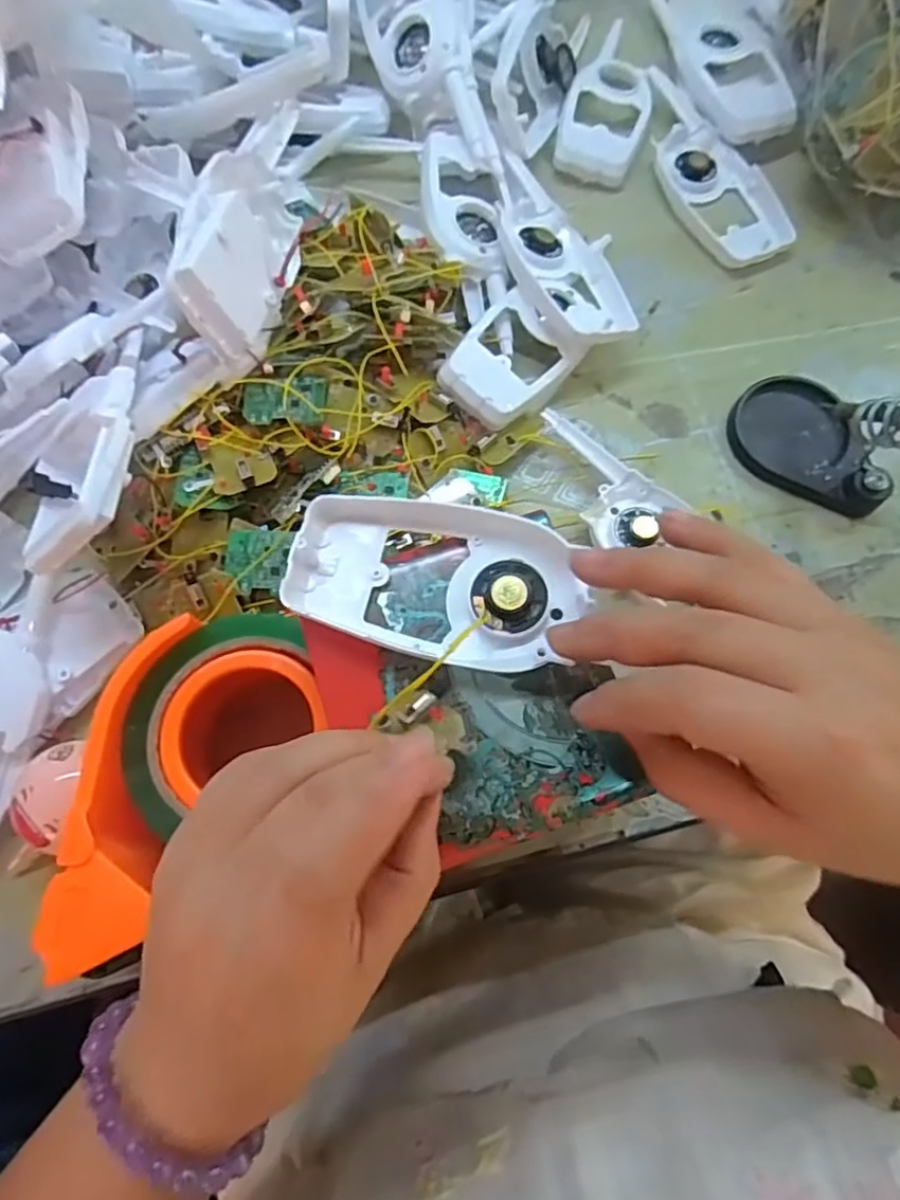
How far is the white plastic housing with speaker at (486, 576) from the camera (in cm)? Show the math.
Edges: (290, 546), (589, 610)
Actual span ≈ 11.6 cm
Span in pixels = √((589 − 290)² + (610 − 546)²) = 306 px
Focal length ≈ 650 px
Distance = focal length × actual span ÷ span in pixels = 650 × 11.6 ÷ 306 = 24.6 cm
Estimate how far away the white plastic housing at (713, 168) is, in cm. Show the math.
Edges: (648, 77), (793, 226)
Actual span ≈ 13.8 cm
Span in pixels = √((793 − 648)² + (226 − 77)²) = 208 px
Distance = focal length × actual span ÷ span in pixels = 650 × 13.8 ÷ 208 = 43.1 cm
